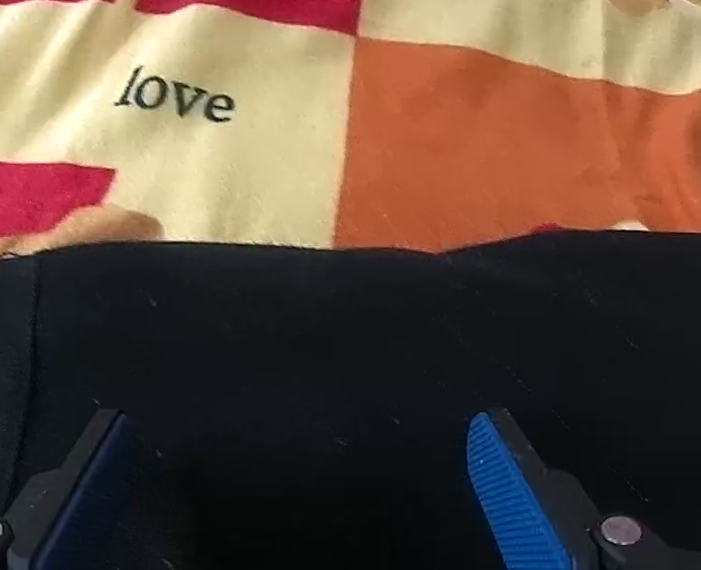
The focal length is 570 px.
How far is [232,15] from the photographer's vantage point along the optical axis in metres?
0.25

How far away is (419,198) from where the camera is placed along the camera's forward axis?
21.8 cm

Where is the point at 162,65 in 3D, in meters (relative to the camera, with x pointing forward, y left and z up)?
(0.235, 0.085, 0.100)

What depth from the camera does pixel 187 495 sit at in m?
0.12

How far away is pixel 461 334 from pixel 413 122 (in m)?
0.13

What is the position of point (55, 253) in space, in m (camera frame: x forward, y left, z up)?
(0.150, 0.085, 0.009)

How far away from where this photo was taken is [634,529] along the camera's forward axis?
2.96 inches

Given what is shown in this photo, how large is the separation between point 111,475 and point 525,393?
0.335 feet

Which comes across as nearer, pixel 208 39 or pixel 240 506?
pixel 240 506

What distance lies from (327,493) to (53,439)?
6.8cm

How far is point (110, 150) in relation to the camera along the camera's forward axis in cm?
21.6

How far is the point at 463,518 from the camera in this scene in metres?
0.12

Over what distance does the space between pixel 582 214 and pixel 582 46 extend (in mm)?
112

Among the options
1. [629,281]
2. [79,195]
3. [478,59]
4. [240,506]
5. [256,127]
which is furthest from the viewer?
[478,59]

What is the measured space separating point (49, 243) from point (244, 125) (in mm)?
95

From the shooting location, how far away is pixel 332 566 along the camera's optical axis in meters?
0.12

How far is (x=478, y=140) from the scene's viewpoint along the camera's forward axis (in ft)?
0.79

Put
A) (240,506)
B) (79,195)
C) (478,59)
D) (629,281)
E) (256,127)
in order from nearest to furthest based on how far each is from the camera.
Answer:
1. (240,506)
2. (629,281)
3. (79,195)
4. (256,127)
5. (478,59)

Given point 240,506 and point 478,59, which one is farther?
point 478,59

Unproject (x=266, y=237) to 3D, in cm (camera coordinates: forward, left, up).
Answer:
(19.8, 2.9, 1.7)

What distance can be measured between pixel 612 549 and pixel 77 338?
0.426ft

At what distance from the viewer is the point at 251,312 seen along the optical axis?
5.69 inches

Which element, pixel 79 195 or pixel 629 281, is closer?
pixel 629 281
